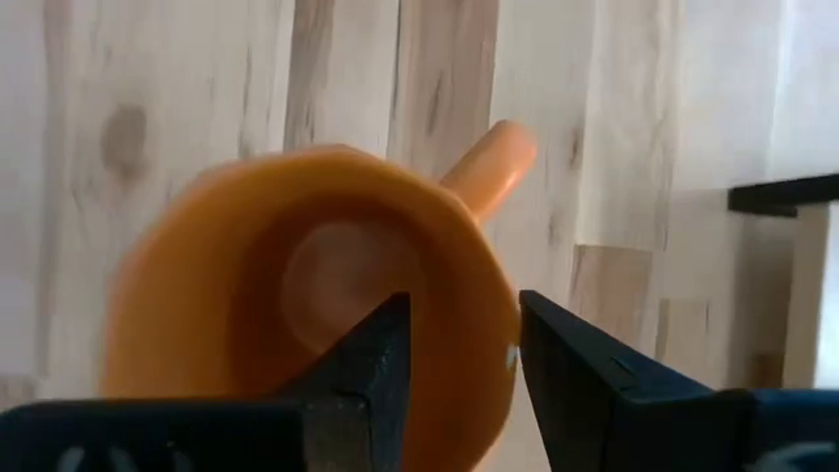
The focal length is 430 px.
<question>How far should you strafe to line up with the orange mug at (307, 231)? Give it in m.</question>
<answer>0.050 metres to the left</answer>
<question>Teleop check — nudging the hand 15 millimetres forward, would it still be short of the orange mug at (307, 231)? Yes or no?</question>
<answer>yes</answer>
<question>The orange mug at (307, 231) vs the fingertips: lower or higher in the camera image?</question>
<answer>higher</answer>
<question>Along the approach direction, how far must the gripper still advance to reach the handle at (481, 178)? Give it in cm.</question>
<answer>about 0.9 centimetres</answer>
